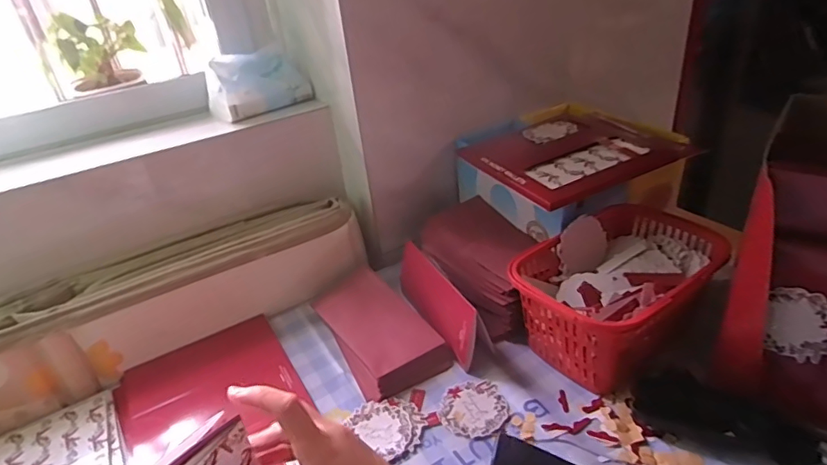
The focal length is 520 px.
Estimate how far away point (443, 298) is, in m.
0.613
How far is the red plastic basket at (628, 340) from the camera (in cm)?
58.0
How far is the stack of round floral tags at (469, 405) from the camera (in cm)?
53.5
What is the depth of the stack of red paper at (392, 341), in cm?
63.9
